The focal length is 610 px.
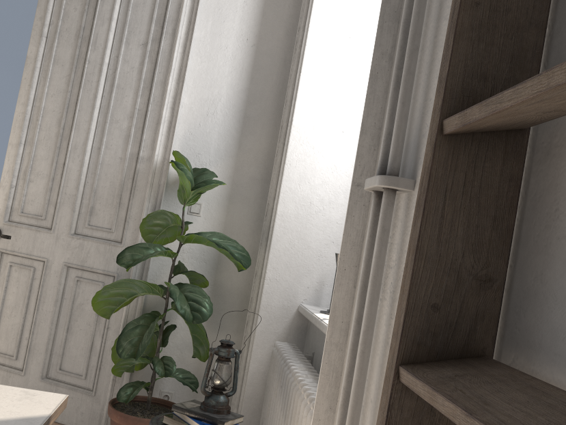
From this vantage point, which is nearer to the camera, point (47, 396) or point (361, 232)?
point (361, 232)

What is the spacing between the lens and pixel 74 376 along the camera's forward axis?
3.47m

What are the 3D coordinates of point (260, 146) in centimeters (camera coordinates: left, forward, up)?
(13, 354, 39)

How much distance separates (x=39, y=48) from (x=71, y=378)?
2.04 meters

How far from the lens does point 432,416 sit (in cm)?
63

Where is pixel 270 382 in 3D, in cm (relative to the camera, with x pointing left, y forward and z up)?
(6, 293, -81)

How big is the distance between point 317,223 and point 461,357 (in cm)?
256

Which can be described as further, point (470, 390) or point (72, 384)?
point (72, 384)

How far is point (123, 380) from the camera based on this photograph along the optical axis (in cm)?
338

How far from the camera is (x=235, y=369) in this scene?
2.22 metres

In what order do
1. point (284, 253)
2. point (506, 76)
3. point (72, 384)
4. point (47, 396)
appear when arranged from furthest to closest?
1. point (72, 384)
2. point (284, 253)
3. point (47, 396)
4. point (506, 76)

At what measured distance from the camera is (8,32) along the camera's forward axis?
3949 centimetres

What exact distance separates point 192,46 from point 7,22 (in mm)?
41533

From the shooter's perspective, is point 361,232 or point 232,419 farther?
point 232,419

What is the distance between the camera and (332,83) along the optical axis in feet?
10.6

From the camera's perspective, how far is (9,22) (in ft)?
129

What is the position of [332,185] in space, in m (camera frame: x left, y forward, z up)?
(-0.26, 3.21, 0.14)

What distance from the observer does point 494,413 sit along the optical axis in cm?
46

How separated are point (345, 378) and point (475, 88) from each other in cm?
62

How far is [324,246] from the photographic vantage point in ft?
10.5

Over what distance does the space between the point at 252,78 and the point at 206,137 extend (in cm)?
44

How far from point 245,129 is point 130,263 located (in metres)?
1.09

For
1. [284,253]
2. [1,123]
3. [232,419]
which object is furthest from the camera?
[1,123]
